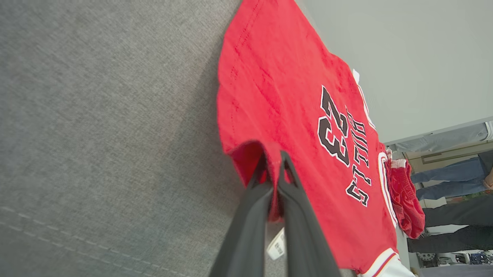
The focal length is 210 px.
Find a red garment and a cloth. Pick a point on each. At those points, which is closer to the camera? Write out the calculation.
Red garment: at (406, 205), depth ≈ 43.2 cm
Cloth: at (463, 174), depth ≈ 154.3 cm
Compare the depths: 43.2 < 154.3
Closer to the camera: red garment
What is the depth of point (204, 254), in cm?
14.0
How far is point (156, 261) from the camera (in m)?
0.123
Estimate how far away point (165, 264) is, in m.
0.127
